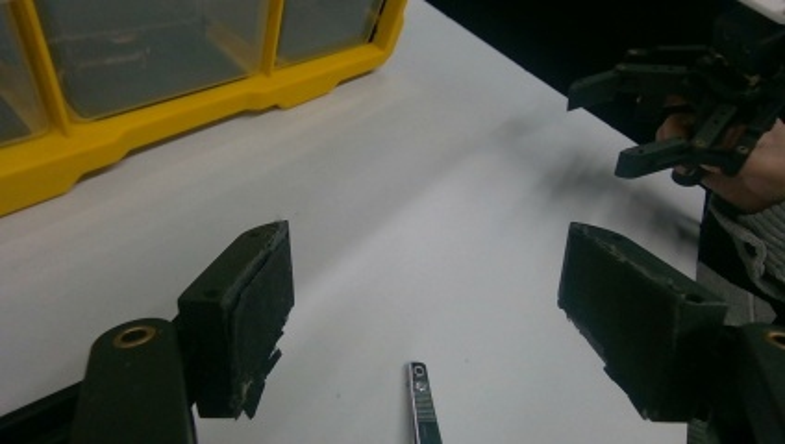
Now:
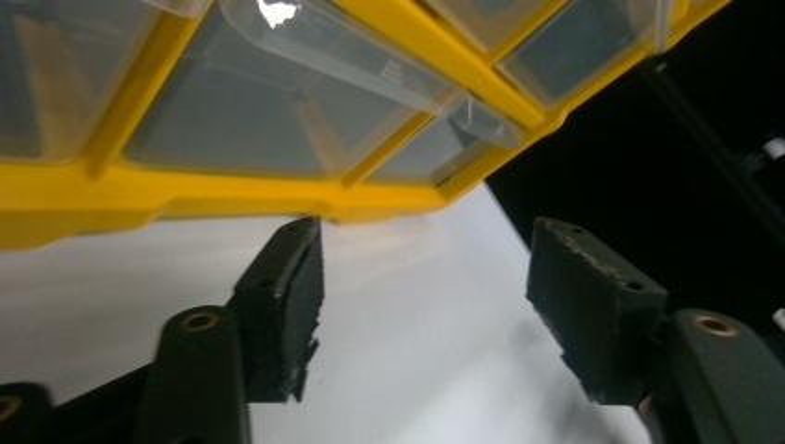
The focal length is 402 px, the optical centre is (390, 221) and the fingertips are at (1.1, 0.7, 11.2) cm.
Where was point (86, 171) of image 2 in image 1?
[60, 132]
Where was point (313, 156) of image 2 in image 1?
[233, 63]
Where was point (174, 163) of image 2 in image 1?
[115, 108]
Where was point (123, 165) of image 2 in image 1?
[80, 121]
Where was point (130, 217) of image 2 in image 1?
[106, 153]
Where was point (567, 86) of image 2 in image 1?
out of view
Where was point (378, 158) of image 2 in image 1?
[272, 37]
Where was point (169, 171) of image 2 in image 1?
[116, 115]
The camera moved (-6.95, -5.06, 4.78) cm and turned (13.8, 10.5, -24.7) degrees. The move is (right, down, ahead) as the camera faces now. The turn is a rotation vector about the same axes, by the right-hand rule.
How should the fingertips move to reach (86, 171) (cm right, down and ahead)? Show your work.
Match in image 1: (60, 132)
Lens distortion: small
Without the rotation = (60, 132) rotated by (-13.8, -10.5, 24.7) degrees = (6, 63)
Shift in y = 63 − 171 = -108 px
Pixels from centre = 63 − 221 = -158 px
Depth = (focal length × move down − pixels from centre × move ahead) ÷ shift = (402 × (-5.06) − (-158) × 4.78) ÷ (-108) = (-2034.12 − (-755.24)) ÷ (-108) = -1278.88 ÷ (-108) = 11.8 cm
Right of the camera = (x − centre x) × depth ÷ focal length = (86 − 390) × 11.8 ÷ 402 = -8.9 cm
Down from the camera = (y − centre y) × depth ÷ focal length = (171 − 221) × 11.8 ÷ 402 = -1.5 cm
From the fingertips = (right, down, depth) − fingertips = (-8.9, -1.5, 11.8) − (1.1, 0.7, 11.2) = (-10.0, -2.2, 0.6) cm
Between the fingers? no
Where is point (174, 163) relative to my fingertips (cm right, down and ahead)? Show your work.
Match in image 1: (115, 108)
Lens distortion: small
Without the rotation = (115, 108) rotated by (-13.8, -10.5, 24.7) degrees = (81, 71)
Shift in x = 81 − 174 = -93 px
Pixels from centre = 81 − 390 = -309 px
Depth = (focal length × move right − pixels from centre × move ahead) ÷ shift = (402 × (-6.95) − (-309) × 4.78) ÷ (-93) = (-2793.9 − (-1477.02)) ÷ (-93) = -1316.88 ÷ (-93) = 14.2 cm
Right of the camera = (x − centre x) × depth ÷ focal length = (174 − 390) × 14.2 ÷ 402 = -7.6 cm
Down from the camera = (y − centre y) × depth ÷ focal length = (163 − 221) × 14.2 ÷ 402 = -2.0 cm
From the fingertips = (right, down, depth) − fingertips = (-7.6, -2.0, 14.2) − (1.1, 0.7, 11.2) = (-8.7, -2.7, 3.0) cm
Between the fingers? no
